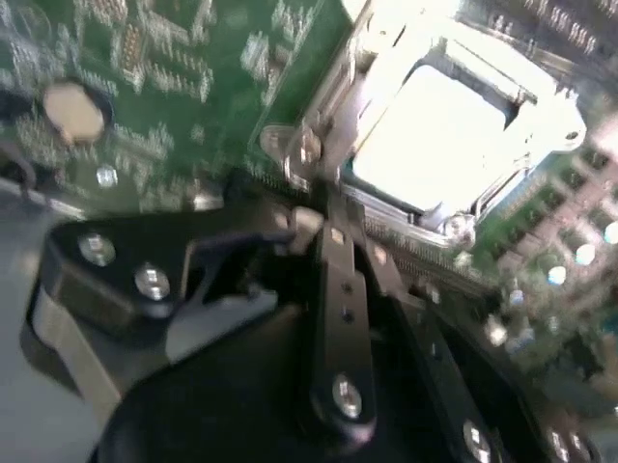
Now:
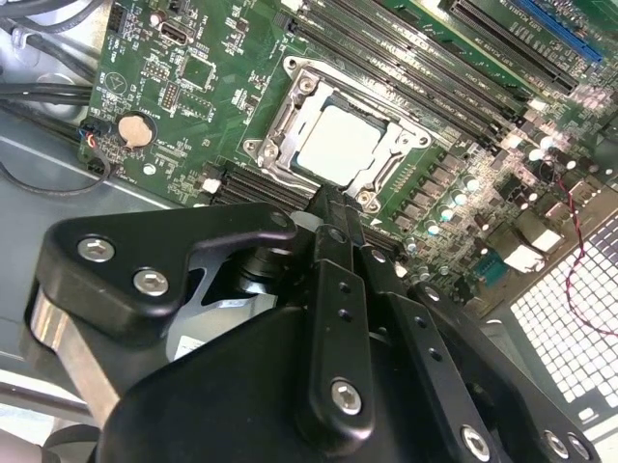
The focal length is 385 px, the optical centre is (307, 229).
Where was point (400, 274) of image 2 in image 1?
[495, 337]
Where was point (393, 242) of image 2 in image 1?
[486, 286]
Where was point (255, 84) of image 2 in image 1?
[284, 24]
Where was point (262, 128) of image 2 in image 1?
[294, 109]
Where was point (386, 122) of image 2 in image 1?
[516, 100]
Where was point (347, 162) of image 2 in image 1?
[437, 171]
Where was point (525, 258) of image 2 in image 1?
out of view
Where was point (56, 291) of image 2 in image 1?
on the gripper
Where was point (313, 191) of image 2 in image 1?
[372, 213]
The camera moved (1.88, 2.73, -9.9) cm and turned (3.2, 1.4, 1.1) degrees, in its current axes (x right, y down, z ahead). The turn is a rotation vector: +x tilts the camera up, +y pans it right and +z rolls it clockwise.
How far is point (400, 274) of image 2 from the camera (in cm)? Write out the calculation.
Match in image 1: (495, 337)
Lens distortion: small
Without the rotation = (495, 337) rotated by (-3.2, -1.4, -1.1) degrees = (489, 356)
Shift in x = 489 - 400 = 89 px
Pixels from centre = 489 - 307 = 182 px
Depth = (focal length · move right - pixels from centre · move ahead) / shift = (385 · 1.88 - 182 · (-9.9)) / 89 = (723.8 - (-1801.8)) / 89 = 2525.6 / 89 = 28.4 cm
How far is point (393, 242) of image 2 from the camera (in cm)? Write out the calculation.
Match in image 1: (486, 286)
Lens distortion: small
Without the rotation = (486, 286) rotated by (-3.2, -1.4, -1.1) degrees = (478, 304)
Shift in x = 478 - 393 = 85 px
Pixels from centre = 478 - 307 = 171 px
Depth = (focal length · move right - pixels from centre · move ahead) / shift = (385 · 1.88 - 171 · (-9.9)) / 85 = (723.8 - (-1692.9)) / 85 = 2416.7 / 85 = 28.4 cm
